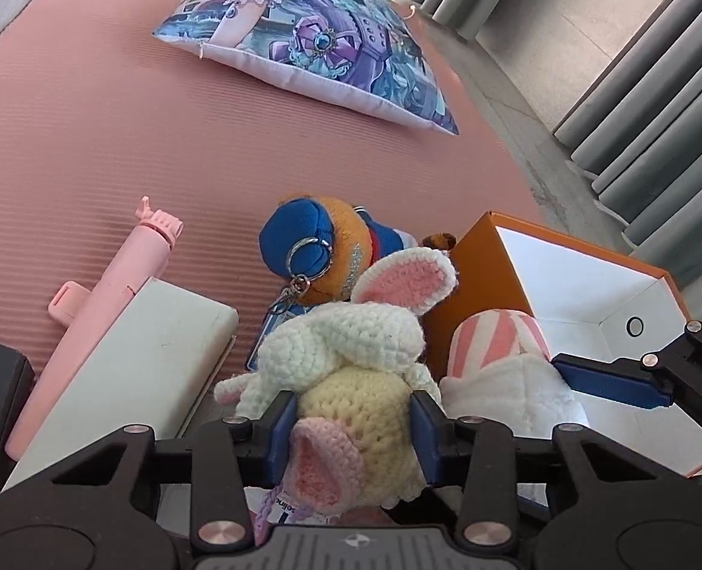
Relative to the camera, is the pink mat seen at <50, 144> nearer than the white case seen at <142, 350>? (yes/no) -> no
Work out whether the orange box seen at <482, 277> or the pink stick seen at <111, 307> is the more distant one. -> I think the orange box.
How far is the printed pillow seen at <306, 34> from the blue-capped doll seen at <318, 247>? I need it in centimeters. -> Roughly 28.1 centimeters in a straight line.
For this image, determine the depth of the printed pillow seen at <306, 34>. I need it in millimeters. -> Its depth is about 405 millimeters.
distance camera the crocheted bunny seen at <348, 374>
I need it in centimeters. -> Around 14.3 centimeters.
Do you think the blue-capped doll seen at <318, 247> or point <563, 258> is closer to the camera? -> the blue-capped doll seen at <318, 247>
